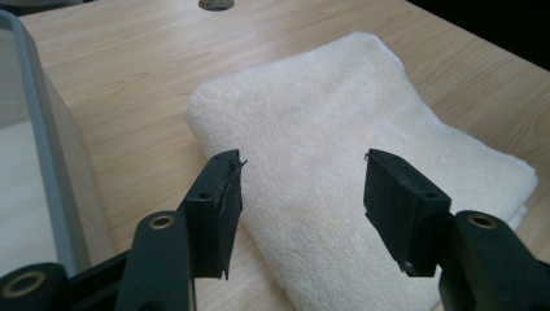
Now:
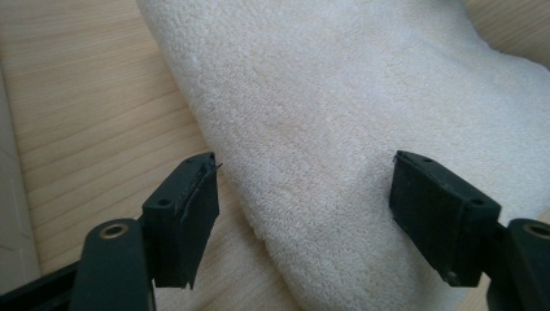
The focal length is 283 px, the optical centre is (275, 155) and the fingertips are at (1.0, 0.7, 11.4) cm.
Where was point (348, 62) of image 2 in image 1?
[334, 155]
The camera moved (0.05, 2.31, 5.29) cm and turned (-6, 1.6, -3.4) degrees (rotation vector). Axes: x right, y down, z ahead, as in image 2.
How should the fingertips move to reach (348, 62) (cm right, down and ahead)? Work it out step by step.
Match in image 1: (334, 155)
Lens distortion: small
Corrected for the turn = (334, 155) rotated by (6, -1.6, 3.4) degrees = (327, 129)
Shift in y = 129 - 62 = 67 px
Pixels from centre = 129 - 155 = -26 px
Depth = (focal length * move down - pixels from centre * move ahead) / shift = (283 * 2.31 - (-26) * 5.29) / 67 = (653.73 - (-137.54)) / 67 = 791.27 / 67 = 11.8 cm
Right of the camera = (x - centre x) * depth / focal length = (348 - 275) * 11.8 / 283 = 3.0 cm
Down from the camera = (y - centre y) * depth / focal length = (62 - 155) * 11.8 / 283 = -3.9 cm
Offset = (right, down, depth) - fingertips = (3.0, -3.9, 11.8) - (1.0, 0.7, 11.4) = (2.0, -4.6, 0.4) cm
Between the fingers? no
